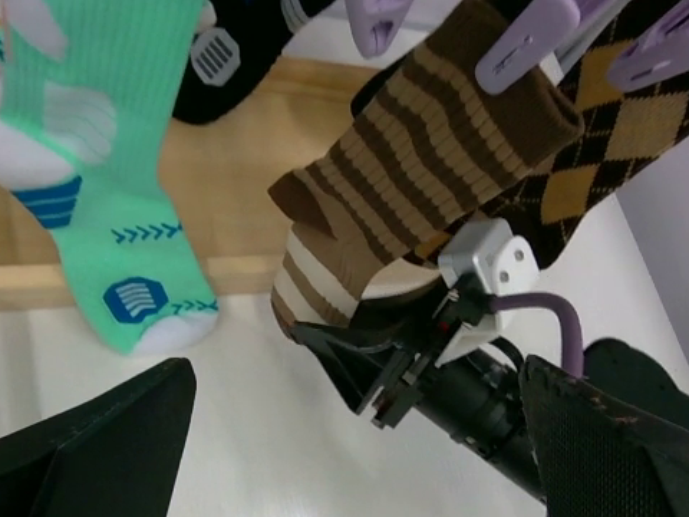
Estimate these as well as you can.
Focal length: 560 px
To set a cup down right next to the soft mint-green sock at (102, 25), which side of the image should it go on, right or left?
left
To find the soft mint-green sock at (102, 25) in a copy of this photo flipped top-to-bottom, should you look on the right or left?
left
